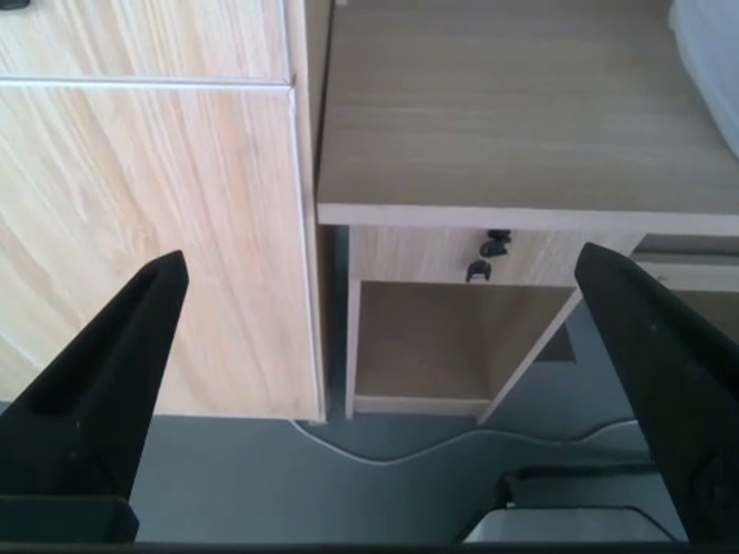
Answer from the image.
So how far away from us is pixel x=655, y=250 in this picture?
It's 55.7 cm away.

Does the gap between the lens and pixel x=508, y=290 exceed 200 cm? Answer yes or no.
No.

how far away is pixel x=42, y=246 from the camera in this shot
That's 50.4 cm.

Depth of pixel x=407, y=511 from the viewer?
Its depth is about 95.1 cm.

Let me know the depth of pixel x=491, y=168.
It's about 47.8 cm away.

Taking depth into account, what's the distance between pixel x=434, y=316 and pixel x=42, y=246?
I get 72.7 cm.

